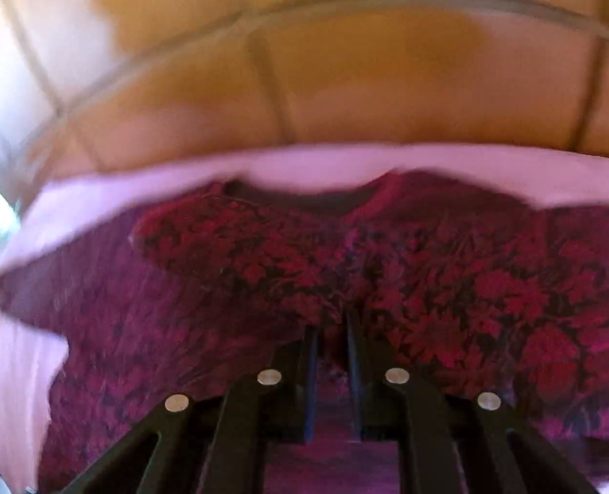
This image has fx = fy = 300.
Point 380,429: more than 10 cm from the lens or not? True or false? False
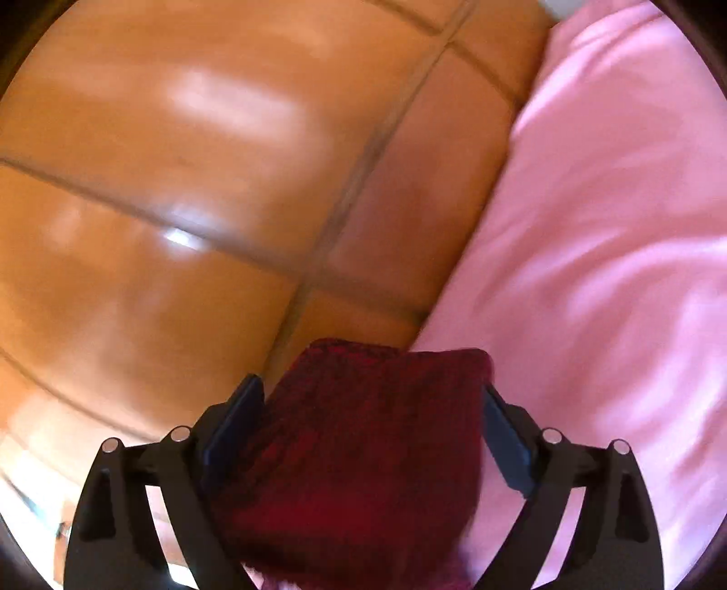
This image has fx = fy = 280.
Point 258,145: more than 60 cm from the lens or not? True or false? False
